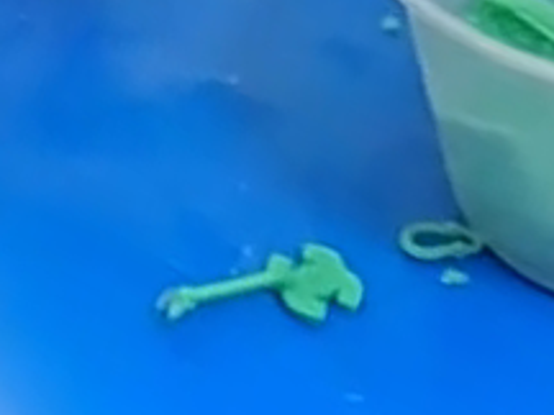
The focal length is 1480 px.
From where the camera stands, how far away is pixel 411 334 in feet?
1.154

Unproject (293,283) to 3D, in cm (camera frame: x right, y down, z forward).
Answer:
(0.4, 1.8, 36.1)

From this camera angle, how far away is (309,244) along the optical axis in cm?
37.2

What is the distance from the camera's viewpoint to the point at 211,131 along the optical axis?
0.423 metres

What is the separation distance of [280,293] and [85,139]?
92 mm

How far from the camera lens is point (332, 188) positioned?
399mm

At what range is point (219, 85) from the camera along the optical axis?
44.2 cm

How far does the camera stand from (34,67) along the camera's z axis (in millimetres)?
453

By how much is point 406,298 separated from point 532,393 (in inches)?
1.57

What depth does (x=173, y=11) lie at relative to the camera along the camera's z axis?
47.8 cm

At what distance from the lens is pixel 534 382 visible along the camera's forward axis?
34.0cm

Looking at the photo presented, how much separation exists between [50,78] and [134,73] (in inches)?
1.02

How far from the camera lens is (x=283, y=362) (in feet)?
1.121

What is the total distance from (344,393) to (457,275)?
51mm

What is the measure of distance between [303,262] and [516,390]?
0.202 ft

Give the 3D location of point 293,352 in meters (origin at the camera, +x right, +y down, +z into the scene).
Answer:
(0.004, 0.033, 0.345)

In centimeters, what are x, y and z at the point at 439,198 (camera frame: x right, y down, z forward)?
(4.3, -0.2, 39.3)
